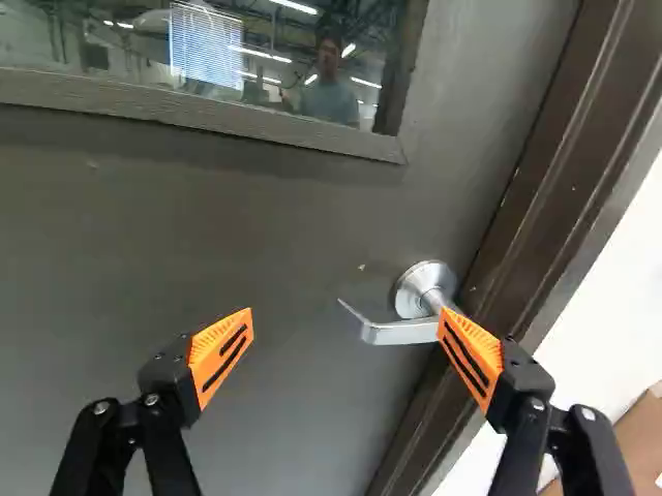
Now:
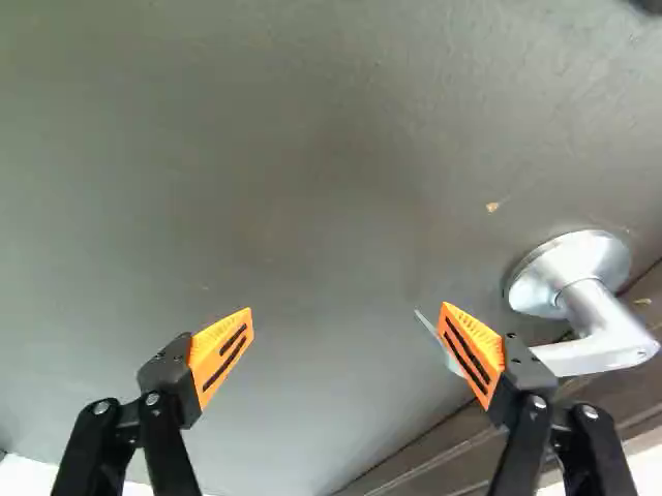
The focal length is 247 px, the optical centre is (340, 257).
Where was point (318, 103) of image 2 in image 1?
[245, 246]
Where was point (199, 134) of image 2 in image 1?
[171, 281]
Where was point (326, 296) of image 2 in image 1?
[285, 351]
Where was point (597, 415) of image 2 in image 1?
on the gripper
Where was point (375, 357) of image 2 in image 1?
[336, 382]
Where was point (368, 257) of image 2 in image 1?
[305, 317]
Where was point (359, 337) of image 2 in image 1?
[319, 372]
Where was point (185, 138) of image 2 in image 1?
[162, 285]
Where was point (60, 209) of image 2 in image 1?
[64, 357]
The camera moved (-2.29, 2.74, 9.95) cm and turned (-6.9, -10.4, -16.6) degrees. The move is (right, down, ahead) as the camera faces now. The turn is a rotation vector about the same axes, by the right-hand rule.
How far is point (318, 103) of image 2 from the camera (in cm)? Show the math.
Match in image 1: (245, 246)
Lens distortion: small
Corrected for the turn = (245, 246) rotated by (6.9, 10.4, 16.6) degrees = (303, 198)
Disparity in y = 198 - 103 = 95 px
Pixels from centre = 198 - 257 = -59 px
Depth = (focal length × move down - pixels from centre × move ahead) / disparity = (247 × 2.74 - (-59) × 9.95) / 95 = (676.78 - (-587.05)) / 95 = 1263.83 / 95 = 13.3 cm
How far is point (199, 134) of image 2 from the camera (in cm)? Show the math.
Match in image 1: (171, 281)
Lens distortion: small
Corrected for the turn = (171, 281) rotated by (6.9, 10.4, 16.6) degrees = (233, 212)
Disparity in y = 212 - 134 = 78 px
Pixels from centre = 212 - 257 = -45 px
Depth = (focal length × move down - pixels from centre × move ahead) / disparity = (247 × 2.74 - (-45) × 9.95) / 78 = (676.78 - (-447.75)) / 78 = 1124.53 / 78 = 14.4 cm
